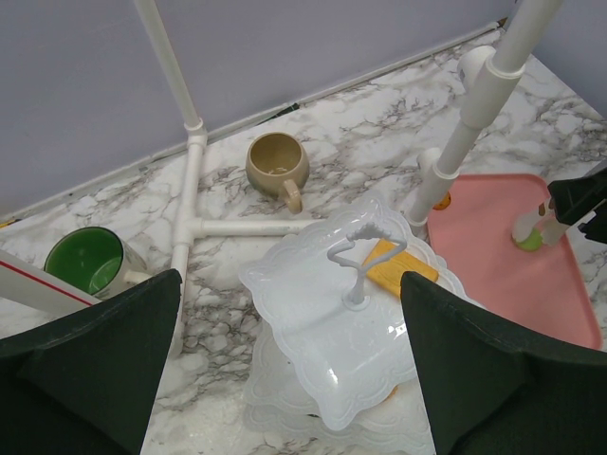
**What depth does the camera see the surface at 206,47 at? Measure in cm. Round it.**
Around 56 centimetres.

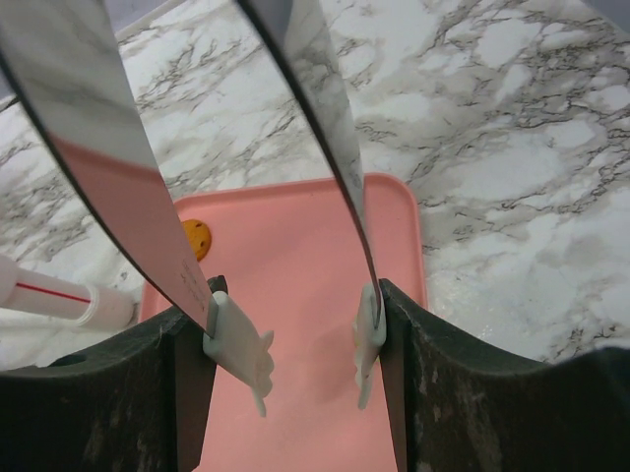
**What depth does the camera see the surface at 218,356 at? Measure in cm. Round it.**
Around 12 centimetres.

